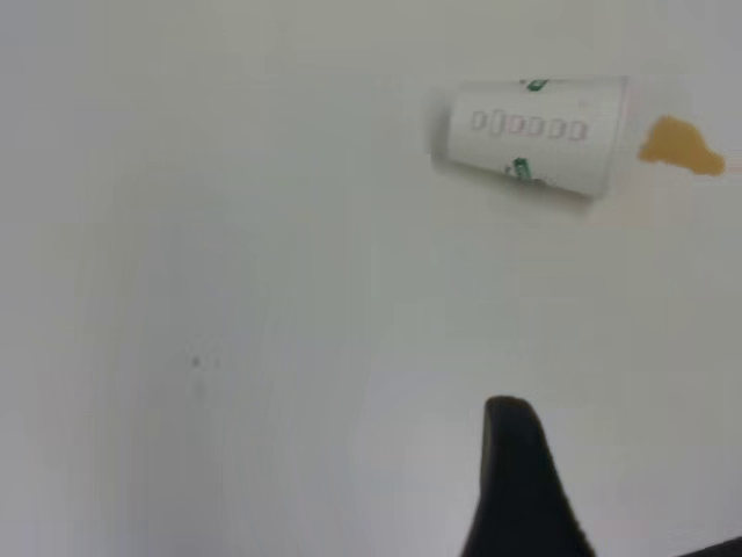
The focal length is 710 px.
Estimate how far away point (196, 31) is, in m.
0.63
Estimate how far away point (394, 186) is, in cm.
57.4
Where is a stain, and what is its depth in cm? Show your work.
Position in the image: (676, 144)
Edges: (649, 136), (718, 153)
Span in pixels = √((718 - 649)² + (153 - 136)²) = 71 px
Actual span ≈ 5.7 cm
Distance from the camera = focal length · actual span / span in pixels = 710 · 5.7 / 71 = 57.0 cm
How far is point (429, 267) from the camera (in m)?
0.55
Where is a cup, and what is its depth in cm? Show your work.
Position in the image: (550, 132)
Edges: (454, 104), (617, 139)
Span in pixels = √((617 - 454)² + (139 - 104)²) = 167 px
Actual span ≈ 12.0 cm
Distance from the camera = focal length · actual span / span in pixels = 710 · 12.0 / 167 = 51.0 cm
